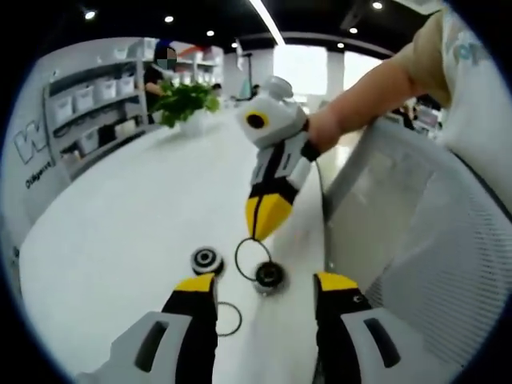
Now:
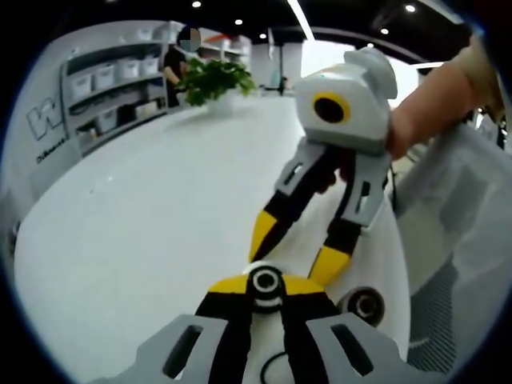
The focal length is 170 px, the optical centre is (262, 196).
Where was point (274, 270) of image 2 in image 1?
[210, 249]
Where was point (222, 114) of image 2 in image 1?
[192, 132]
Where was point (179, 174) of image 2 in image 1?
[156, 193]
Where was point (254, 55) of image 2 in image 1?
[227, 65]
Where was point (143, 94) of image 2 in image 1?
[121, 113]
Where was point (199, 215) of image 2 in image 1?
[170, 221]
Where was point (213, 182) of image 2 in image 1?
[180, 197]
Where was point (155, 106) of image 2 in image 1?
[133, 124]
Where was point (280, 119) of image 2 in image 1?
[242, 134]
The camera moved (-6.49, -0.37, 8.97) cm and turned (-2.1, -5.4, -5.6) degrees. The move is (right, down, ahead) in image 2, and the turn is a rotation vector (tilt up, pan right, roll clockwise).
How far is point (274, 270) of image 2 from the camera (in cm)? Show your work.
Match in image 1: (210, 249)
Lens distortion: too large to triangulate
Depth by eye ≈ 12.8 cm
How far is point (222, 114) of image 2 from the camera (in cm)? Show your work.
Match in image 1: (192, 132)
Lens distortion: too large to triangulate
Depth by eye ≈ 70.2 cm
